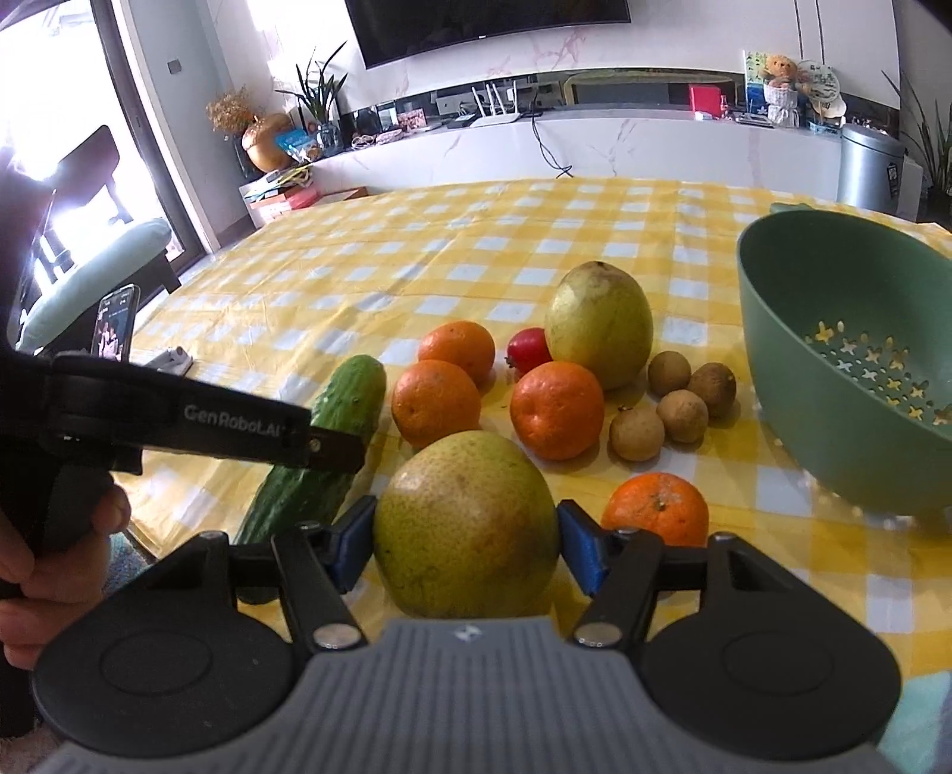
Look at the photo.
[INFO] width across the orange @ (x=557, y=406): 4 cm
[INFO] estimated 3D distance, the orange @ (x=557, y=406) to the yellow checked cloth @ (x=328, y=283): 33 cm
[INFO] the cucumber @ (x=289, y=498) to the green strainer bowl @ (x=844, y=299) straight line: 35 cm
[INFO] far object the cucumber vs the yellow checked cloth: the yellow checked cloth
